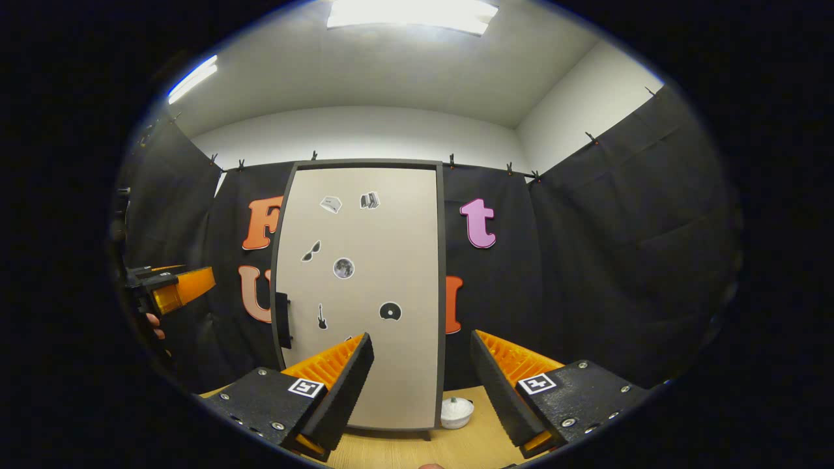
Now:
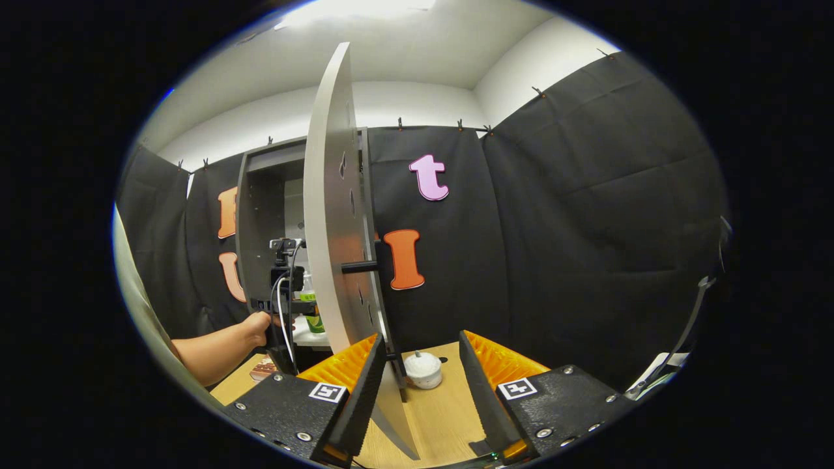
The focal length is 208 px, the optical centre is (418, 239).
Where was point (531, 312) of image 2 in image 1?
hidden
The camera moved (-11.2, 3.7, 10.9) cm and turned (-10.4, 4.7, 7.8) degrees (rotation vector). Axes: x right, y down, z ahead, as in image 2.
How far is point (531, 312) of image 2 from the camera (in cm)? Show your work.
Match in image 1: hidden, so can't triangulate
Depth ≈ 91.2 cm
